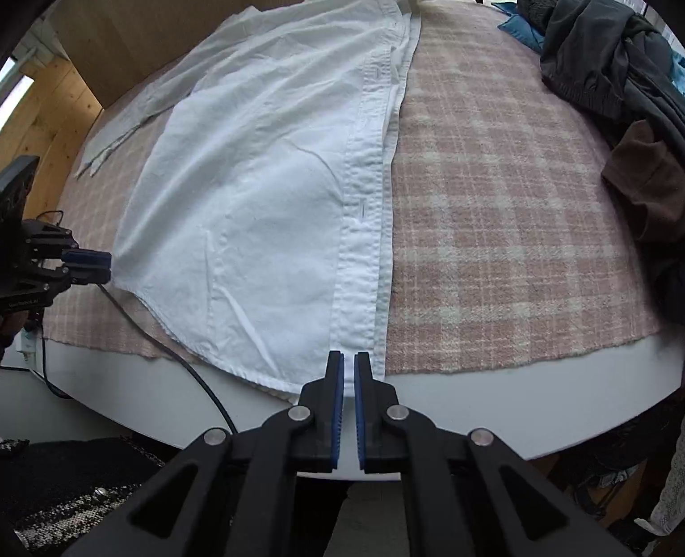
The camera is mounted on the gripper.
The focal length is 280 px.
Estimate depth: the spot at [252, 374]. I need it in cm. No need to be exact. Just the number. 14
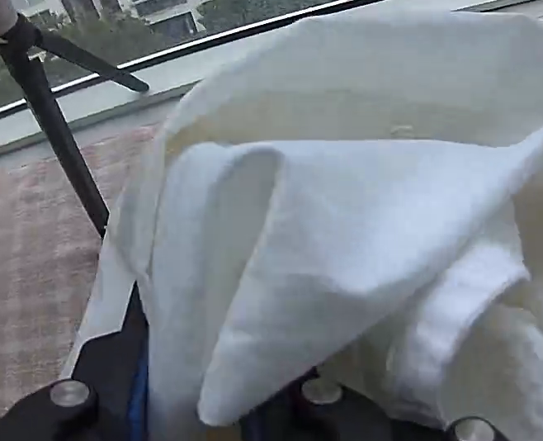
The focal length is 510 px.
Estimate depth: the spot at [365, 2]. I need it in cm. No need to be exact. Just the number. 50
